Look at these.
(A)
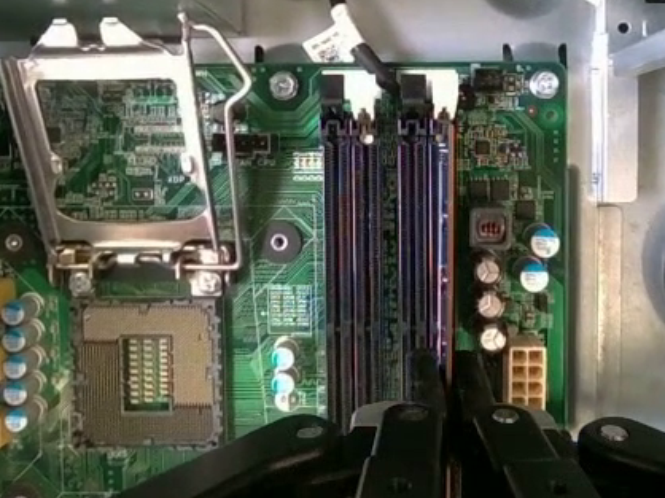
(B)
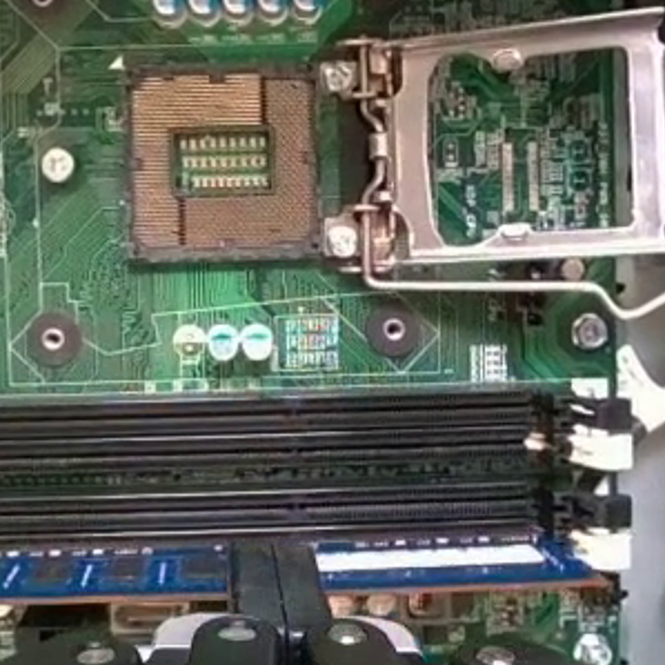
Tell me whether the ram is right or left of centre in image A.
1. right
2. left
1.
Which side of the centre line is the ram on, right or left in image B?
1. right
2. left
2.
